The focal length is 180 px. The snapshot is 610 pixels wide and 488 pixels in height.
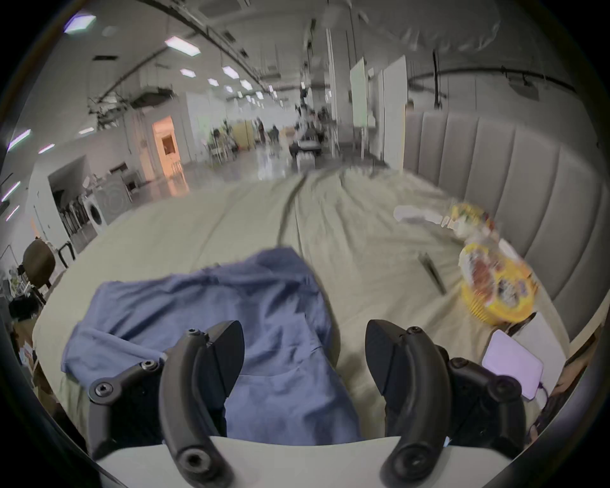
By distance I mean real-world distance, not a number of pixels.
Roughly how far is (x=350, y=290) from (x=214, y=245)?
35.0 centimetres

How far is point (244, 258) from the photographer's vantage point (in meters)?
0.382

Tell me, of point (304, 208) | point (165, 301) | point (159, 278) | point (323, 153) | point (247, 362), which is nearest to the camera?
point (247, 362)

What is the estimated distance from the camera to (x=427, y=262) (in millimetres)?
321

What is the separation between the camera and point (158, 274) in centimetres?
35.4

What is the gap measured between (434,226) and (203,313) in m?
0.573

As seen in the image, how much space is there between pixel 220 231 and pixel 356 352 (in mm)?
459

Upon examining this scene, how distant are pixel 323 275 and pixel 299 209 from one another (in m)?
0.275

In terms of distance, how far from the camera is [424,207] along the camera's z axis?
0.488 metres

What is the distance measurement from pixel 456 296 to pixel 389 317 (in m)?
0.148

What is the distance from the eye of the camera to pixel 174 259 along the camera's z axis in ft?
1.301

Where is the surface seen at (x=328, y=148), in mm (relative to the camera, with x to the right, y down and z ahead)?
(592, -2432, 4131)

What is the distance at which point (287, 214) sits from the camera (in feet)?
1.726

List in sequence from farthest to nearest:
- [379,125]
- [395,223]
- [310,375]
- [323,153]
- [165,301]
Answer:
[323,153]
[379,125]
[395,223]
[165,301]
[310,375]

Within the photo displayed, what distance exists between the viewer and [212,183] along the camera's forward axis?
3157 mm

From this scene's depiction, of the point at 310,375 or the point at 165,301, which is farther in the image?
the point at 165,301

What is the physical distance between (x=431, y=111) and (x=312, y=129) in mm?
3643

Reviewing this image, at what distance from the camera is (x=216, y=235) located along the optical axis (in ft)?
1.541

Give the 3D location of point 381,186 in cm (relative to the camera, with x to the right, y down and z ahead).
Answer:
(30.2, -22.9, 65.2)

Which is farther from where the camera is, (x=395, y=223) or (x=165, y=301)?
(x=395, y=223)

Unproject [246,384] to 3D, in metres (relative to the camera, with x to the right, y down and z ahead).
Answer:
(-0.076, 0.179, 0.177)

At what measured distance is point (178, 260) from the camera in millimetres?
393

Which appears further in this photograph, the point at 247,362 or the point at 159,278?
the point at 159,278
